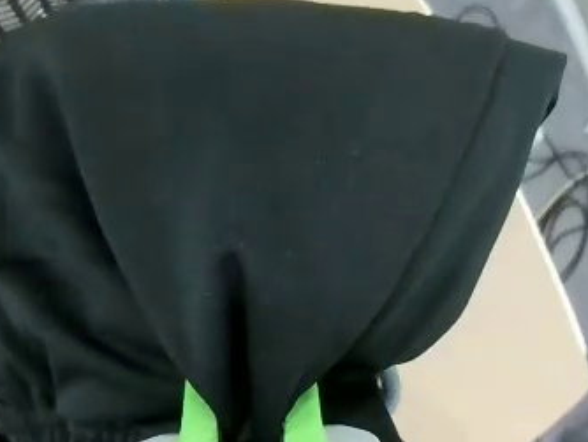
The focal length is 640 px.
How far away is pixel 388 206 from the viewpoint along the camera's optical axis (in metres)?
0.128

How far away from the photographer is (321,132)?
13.2 cm

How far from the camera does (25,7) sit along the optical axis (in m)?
0.344

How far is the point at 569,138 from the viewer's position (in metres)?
1.531

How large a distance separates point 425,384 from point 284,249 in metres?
0.368

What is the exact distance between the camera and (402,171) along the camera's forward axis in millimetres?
129

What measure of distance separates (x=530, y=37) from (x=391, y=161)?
154.1 centimetres

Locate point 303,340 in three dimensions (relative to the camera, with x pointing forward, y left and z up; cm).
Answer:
(12.4, -0.2, -2.4)

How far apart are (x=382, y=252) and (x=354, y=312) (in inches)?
0.52

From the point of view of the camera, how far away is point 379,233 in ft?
0.418

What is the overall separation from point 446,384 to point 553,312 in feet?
0.364

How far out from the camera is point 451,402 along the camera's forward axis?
1.534 ft

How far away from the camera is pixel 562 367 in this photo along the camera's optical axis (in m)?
0.495

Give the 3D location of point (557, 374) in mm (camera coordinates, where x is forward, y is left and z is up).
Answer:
(494, -220, -127)

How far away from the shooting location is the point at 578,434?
5.052 feet

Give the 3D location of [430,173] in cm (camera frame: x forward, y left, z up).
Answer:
(12.9, -2.8, 1.0)
